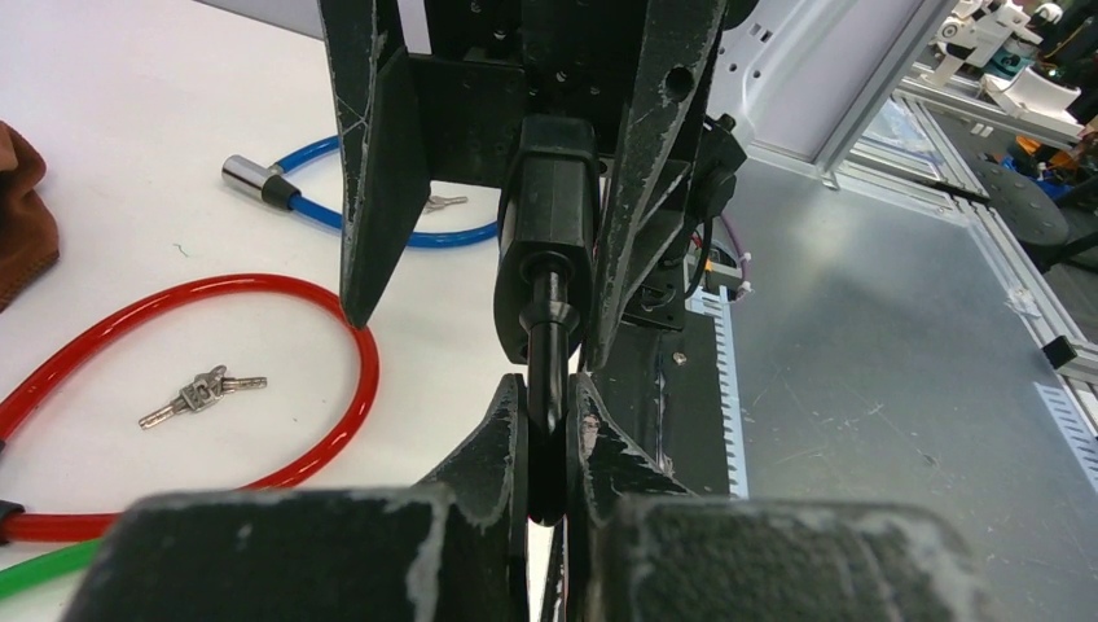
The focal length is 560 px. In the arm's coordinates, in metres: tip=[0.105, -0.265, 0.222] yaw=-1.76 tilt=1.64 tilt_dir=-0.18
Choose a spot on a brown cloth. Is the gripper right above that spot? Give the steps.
Brown cloth: pixel (29, 227)
Spot straight below the gripper: (550, 383)
Gap right in the picture ≈ -0.316 m
Gap up in the picture ≈ 0.208 m
Picture right, in the arm's axes = (cos(yaw), sin(yaw)) = (cos(-1.76), sin(-1.76)) = (-0.188, -0.982)
Picture up, in the arm's axes = (-sin(yaw), cos(yaw)) = (0.982, -0.188)
Move = gap right × picture right + gap up × picture up = -0.316 × (-0.188, -0.982) + 0.208 × (0.982, -0.188) = (0.264, 0.271) m
Target = tip + move = (0.105, -0.265) + (0.264, 0.271) = (0.369, 0.006) m
Distance to move = √(0.264² + 0.271²) = 0.378 m
Lined up (within 0.02 m)? 0.378 ≥ 0.02, so no
